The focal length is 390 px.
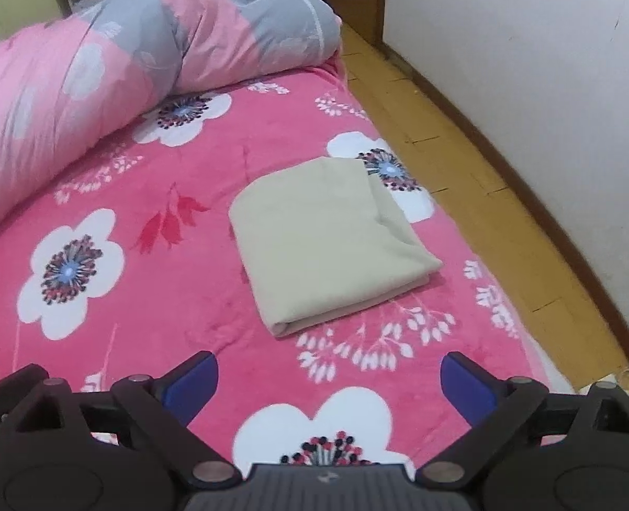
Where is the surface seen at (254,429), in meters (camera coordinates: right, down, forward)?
(-0.067, 0.188, 0.396)

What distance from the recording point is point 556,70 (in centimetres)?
67.8

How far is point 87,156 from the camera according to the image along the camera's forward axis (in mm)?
673

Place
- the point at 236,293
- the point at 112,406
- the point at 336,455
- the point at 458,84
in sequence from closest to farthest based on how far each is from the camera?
the point at 112,406, the point at 336,455, the point at 236,293, the point at 458,84

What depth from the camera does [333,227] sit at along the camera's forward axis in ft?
1.598

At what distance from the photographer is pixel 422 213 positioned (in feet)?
1.761

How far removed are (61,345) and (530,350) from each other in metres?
0.627

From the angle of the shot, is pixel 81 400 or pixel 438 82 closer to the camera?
pixel 81 400

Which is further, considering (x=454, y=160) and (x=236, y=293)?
(x=454, y=160)

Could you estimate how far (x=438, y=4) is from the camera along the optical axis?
955 mm

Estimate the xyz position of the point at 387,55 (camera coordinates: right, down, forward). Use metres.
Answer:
(0.279, -0.795, 1.405)

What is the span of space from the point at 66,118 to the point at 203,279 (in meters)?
0.407

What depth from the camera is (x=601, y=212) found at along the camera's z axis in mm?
709

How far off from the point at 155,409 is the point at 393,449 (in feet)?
1.191

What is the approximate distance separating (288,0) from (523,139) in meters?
0.657

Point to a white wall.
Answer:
(583, 73)

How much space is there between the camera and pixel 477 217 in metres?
0.976

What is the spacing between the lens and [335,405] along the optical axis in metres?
0.410
